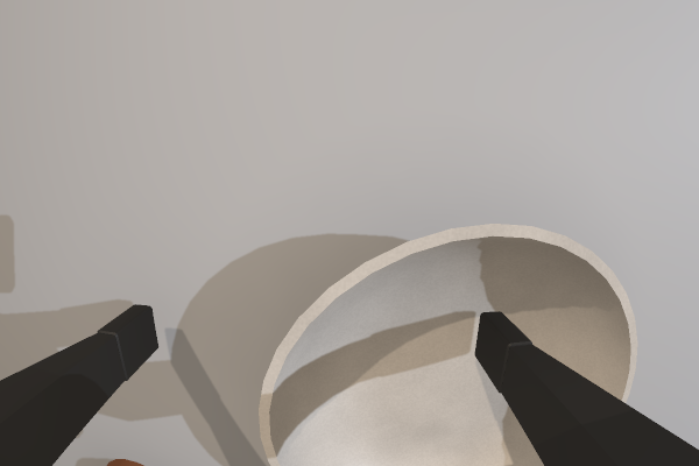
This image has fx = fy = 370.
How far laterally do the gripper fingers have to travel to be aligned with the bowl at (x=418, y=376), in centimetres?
3.5 cm to the right
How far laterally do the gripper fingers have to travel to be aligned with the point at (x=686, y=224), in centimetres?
15.6 cm to the right
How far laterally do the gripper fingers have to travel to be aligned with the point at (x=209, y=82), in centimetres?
3.2 cm to the left
